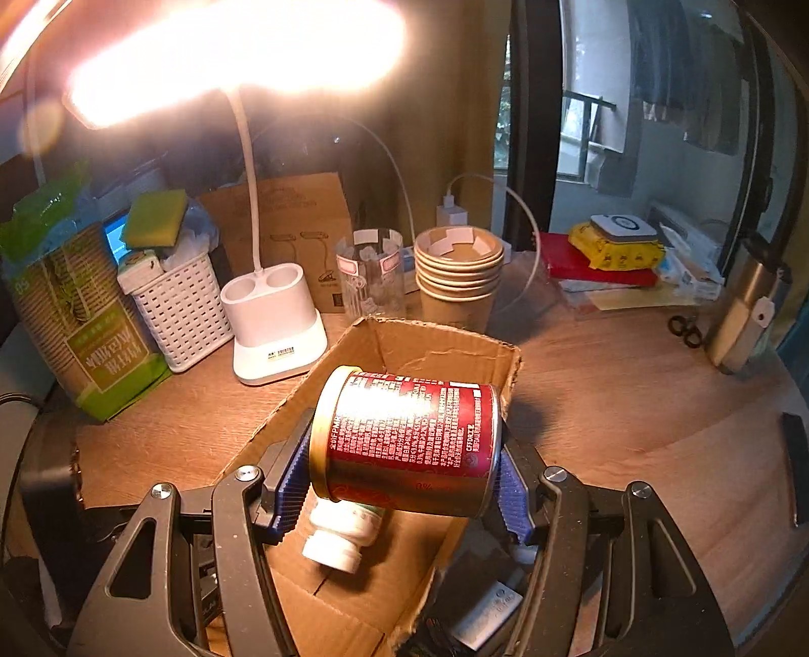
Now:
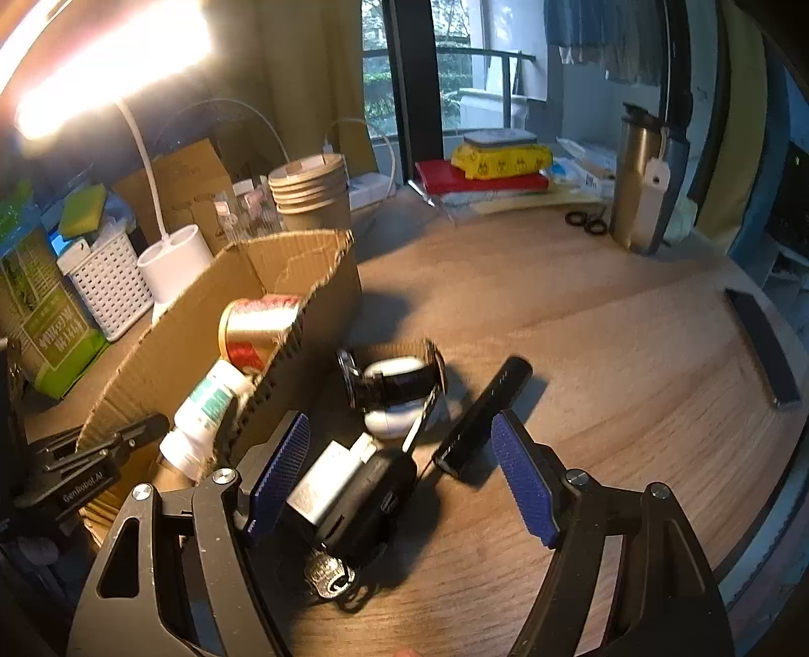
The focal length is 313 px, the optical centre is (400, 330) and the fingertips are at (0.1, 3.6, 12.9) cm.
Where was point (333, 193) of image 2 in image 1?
[490, 286]
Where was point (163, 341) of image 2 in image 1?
[277, 435]
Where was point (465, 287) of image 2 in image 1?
[588, 402]
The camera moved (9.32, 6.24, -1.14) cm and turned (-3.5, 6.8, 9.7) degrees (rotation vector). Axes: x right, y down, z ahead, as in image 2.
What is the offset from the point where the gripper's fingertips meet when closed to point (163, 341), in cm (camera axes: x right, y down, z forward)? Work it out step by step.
Match in image 1: (277, 435)
Lens distortion: too large to triangulate
Depth ≈ 18.9 cm
Right of the camera ≈ -18.2 cm
Down from the camera ≈ 0.9 cm
From the fingertips = (right, down, depth) - fingertips = (-18.2, 0.9, 18.9) - (0.1, 3.6, 12.9) = (-18.3, -2.7, 6.0) cm
Between the fingers? no
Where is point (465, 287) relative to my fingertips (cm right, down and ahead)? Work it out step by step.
Match in image 1: (588, 402)
Lens distortion: too large to triangulate
Depth ≈ 27.6 cm
Right of the camera ≈ 5.9 cm
Down from the camera ≈ -3.9 cm
From the fingertips = (right, down, depth) - fingertips = (5.9, -3.9, 27.6) - (0.1, 3.6, 12.9) = (5.8, -7.5, 14.7) cm
Between the fingers? no
